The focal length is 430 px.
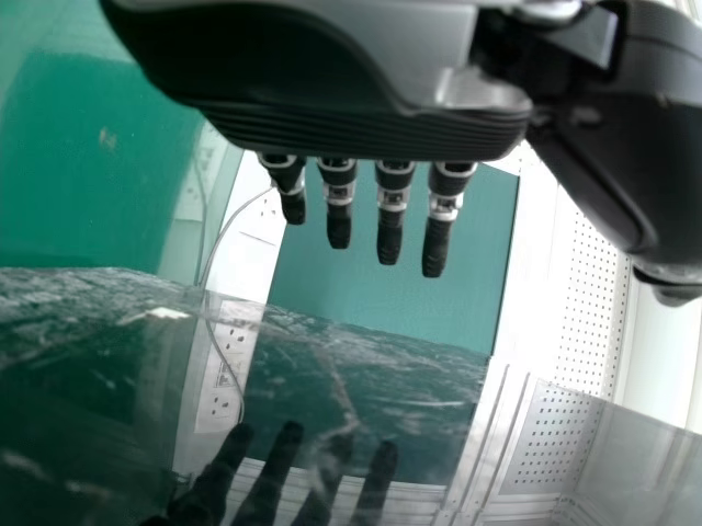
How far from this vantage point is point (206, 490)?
54 millimetres

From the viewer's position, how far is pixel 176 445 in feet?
0.211

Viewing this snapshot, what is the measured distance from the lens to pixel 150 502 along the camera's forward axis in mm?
46

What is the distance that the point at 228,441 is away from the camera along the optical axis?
0.073 metres

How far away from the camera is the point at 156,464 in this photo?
0.056m

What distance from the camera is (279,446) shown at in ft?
0.252
